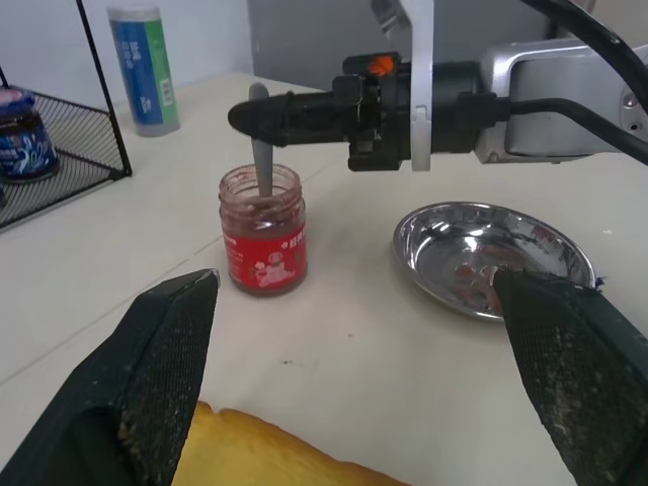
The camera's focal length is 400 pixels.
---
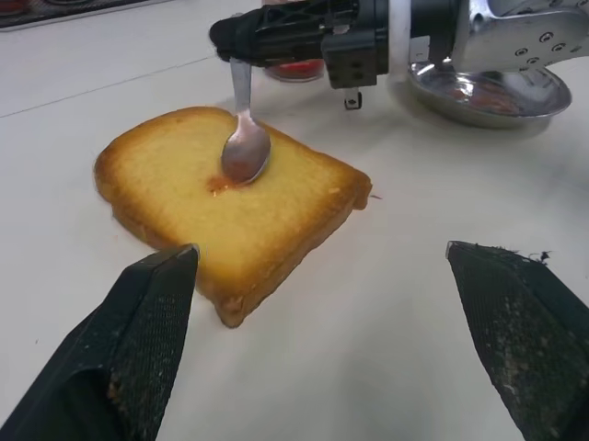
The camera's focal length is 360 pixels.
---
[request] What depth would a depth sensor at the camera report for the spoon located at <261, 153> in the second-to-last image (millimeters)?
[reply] 242 millimeters.
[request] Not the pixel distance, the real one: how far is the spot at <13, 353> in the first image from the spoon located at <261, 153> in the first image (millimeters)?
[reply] 192 millimeters.
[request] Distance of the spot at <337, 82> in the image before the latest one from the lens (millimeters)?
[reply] 193 millimeters.
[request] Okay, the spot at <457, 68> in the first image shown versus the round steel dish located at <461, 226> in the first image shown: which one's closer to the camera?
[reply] The spot at <457, 68> in the first image shown.
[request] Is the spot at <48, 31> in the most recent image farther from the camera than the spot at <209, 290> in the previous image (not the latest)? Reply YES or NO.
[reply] YES.
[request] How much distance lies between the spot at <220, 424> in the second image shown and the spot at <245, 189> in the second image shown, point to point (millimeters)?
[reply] 108 millimeters.
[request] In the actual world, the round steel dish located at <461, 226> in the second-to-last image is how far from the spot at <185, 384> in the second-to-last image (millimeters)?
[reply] 294 millimeters.
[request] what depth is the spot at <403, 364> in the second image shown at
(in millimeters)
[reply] 146 millimeters.
